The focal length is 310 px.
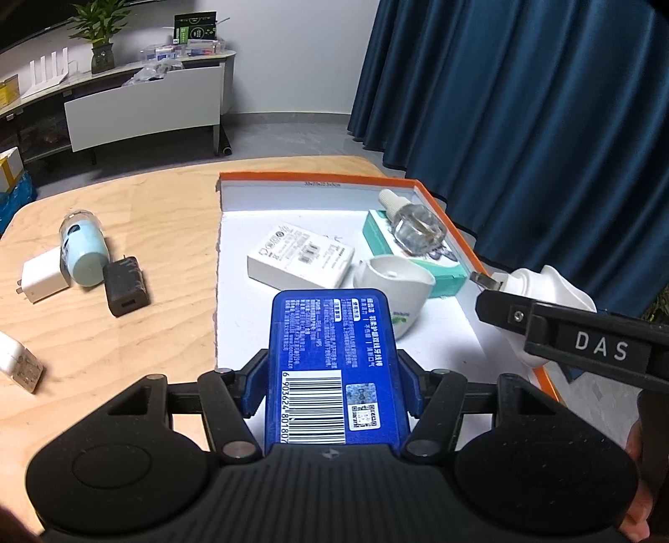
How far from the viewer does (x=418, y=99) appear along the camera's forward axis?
3.578 feet

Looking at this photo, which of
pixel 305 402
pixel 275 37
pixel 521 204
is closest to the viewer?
pixel 305 402

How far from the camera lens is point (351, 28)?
1176 millimetres

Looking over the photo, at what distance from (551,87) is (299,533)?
1058mm

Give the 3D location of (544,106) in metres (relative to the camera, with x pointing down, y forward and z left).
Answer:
(-0.533, 0.647, -0.620)

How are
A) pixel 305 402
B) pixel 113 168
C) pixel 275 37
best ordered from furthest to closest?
1. pixel 275 37
2. pixel 113 168
3. pixel 305 402

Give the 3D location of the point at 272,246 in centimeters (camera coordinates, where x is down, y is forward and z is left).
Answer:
(-3.3, 24.7, 4.9)

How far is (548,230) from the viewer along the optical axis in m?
0.792

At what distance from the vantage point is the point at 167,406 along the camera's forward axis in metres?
0.074

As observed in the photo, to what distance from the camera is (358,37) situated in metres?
1.230

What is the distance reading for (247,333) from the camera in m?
0.219

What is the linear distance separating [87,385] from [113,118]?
3.469 ft

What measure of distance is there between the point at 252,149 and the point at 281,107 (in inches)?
15.98

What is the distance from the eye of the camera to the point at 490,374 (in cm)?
22.7

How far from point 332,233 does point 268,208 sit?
74 mm

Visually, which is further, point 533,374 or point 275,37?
point 275,37

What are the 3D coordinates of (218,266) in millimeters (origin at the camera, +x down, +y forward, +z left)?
(-18, 259, 100)

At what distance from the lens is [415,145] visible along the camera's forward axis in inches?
46.29

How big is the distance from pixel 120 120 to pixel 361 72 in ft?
3.763

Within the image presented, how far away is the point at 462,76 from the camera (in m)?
0.857

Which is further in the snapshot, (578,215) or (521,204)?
(521,204)

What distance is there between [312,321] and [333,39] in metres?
1.666
